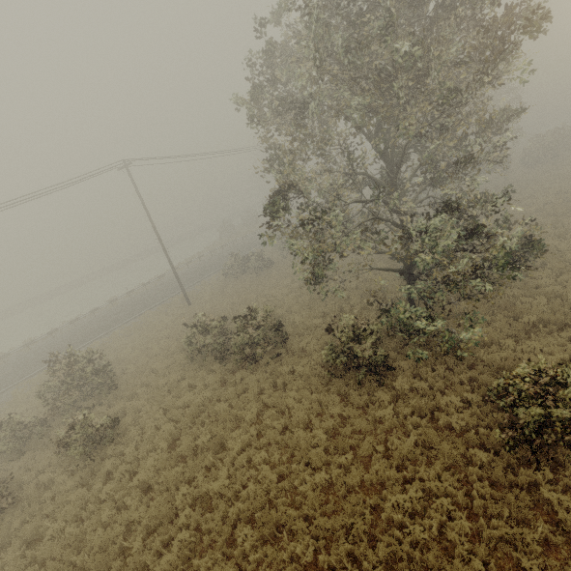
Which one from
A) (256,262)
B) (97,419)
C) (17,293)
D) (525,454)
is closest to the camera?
(525,454)

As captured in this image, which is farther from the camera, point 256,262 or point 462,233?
point 256,262

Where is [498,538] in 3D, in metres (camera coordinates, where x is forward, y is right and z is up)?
(6.68, 4.69, -5.58)

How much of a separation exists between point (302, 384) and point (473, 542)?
738 cm

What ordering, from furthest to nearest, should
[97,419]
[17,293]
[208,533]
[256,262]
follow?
1. [17,293]
2. [256,262]
3. [97,419]
4. [208,533]

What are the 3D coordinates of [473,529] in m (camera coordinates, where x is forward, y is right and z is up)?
(7.04, 4.37, -5.67)

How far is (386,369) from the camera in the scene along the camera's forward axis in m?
11.8

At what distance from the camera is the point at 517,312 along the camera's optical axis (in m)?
13.1

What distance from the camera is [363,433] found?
1033 cm

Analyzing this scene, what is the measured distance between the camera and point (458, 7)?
845 cm

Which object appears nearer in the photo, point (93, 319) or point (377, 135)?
point (377, 135)

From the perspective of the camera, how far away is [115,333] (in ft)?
82.6

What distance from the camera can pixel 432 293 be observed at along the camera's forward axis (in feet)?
38.2

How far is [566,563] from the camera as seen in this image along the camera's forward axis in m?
6.11

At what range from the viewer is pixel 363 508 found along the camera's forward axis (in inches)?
309

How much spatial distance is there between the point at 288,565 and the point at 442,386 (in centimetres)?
724

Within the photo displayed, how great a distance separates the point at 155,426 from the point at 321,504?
28.7 feet

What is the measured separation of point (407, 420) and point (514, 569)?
4.14 meters

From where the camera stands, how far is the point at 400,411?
10225 millimetres

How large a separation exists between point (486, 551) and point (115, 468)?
12.4 m

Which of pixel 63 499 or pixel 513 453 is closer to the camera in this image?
pixel 513 453

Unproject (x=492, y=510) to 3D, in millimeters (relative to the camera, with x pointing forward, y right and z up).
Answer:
(7211, 4915, -5354)
